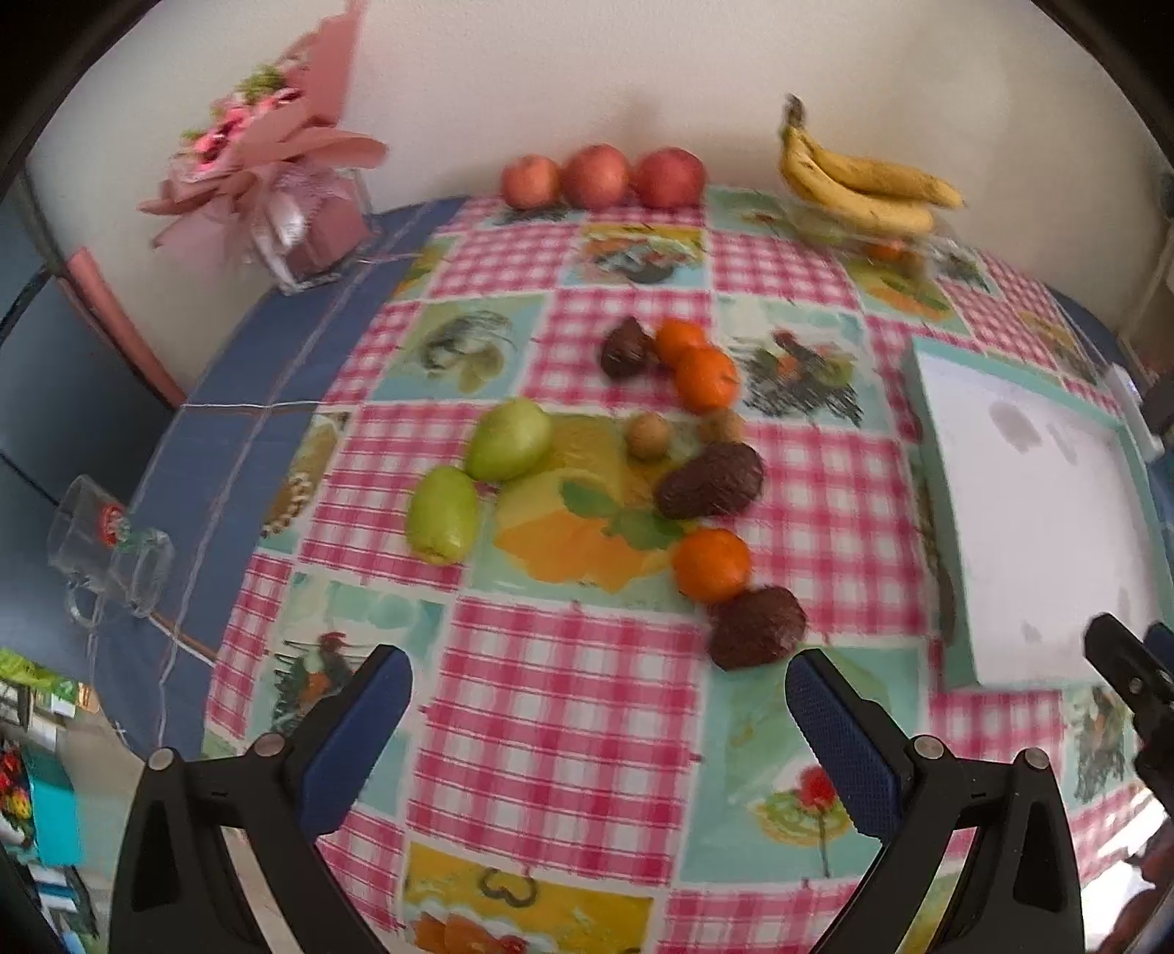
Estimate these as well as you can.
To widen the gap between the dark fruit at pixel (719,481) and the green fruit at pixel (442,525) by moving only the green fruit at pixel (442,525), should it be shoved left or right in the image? left
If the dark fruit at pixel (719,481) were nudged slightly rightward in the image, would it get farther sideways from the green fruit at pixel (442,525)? yes
